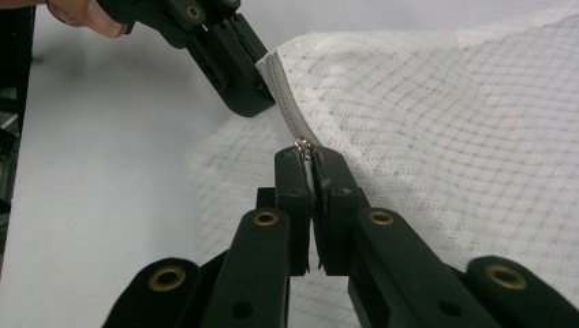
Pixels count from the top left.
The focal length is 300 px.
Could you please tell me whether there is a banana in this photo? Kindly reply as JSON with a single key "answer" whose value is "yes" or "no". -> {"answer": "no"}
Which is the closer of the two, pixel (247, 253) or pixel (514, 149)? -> pixel (247, 253)
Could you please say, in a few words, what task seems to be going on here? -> Opening or closing a mesh bag's zipper
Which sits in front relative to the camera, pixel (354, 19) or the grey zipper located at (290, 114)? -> the grey zipper located at (290, 114)
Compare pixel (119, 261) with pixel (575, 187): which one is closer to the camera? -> pixel (575, 187)
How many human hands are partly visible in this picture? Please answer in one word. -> One
